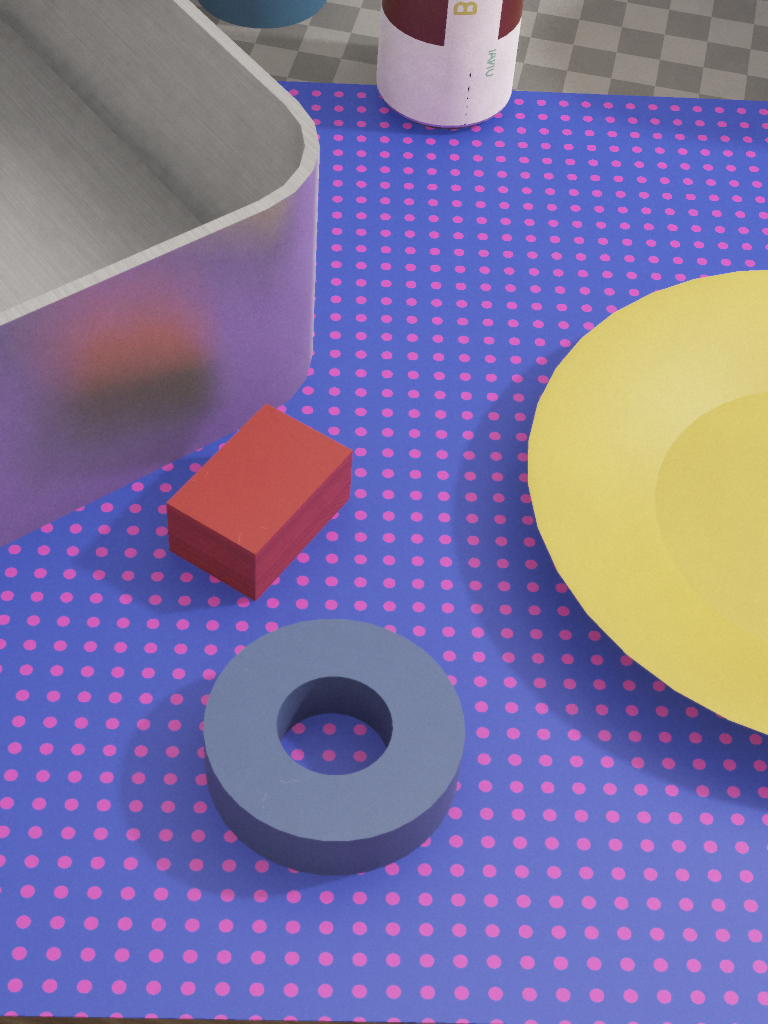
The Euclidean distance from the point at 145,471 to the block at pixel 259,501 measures 5 cm.
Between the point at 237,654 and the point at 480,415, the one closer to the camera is the point at 237,654.
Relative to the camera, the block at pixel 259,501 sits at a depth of 53 cm.
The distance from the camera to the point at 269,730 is 49 cm.
